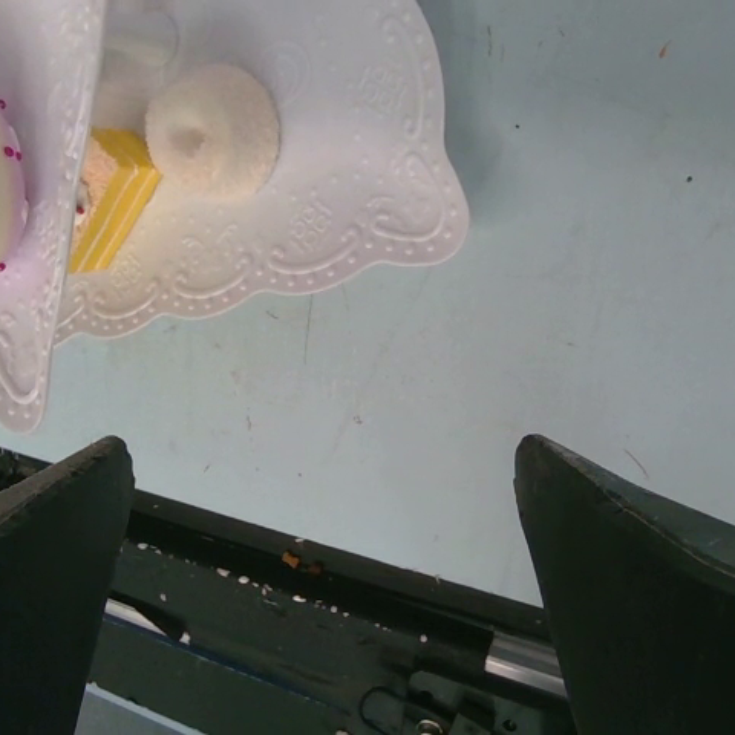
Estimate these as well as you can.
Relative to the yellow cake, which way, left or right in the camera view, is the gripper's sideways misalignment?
right

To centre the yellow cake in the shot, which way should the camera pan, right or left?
left

